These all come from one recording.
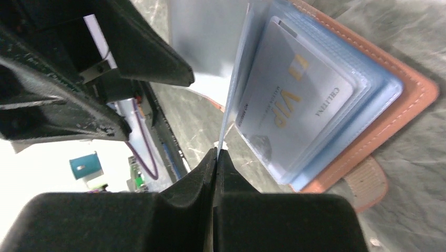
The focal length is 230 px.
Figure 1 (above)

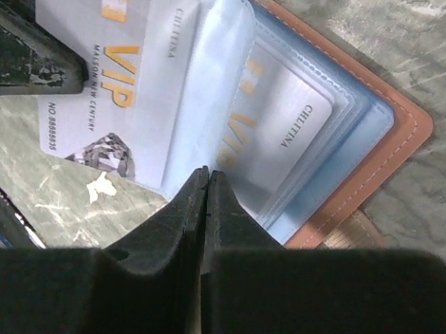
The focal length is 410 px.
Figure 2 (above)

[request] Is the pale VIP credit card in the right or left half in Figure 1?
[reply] right
